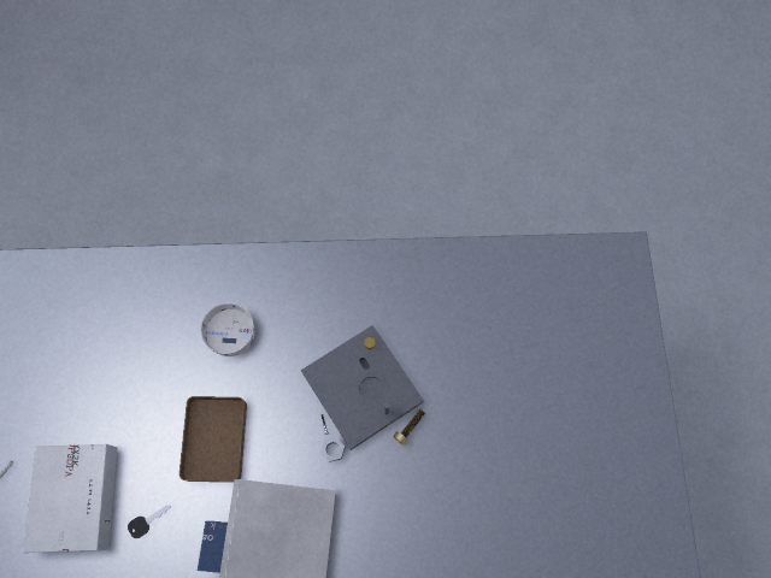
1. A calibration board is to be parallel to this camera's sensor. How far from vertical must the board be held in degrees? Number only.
72
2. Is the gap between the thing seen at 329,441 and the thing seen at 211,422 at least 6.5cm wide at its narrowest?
yes
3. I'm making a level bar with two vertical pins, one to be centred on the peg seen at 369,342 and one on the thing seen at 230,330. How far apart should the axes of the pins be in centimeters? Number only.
18.0
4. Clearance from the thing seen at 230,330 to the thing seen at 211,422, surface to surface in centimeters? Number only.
5.2
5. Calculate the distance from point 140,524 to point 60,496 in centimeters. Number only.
9.5
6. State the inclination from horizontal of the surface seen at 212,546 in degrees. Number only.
0
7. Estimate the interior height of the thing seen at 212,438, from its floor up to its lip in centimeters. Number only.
1.5
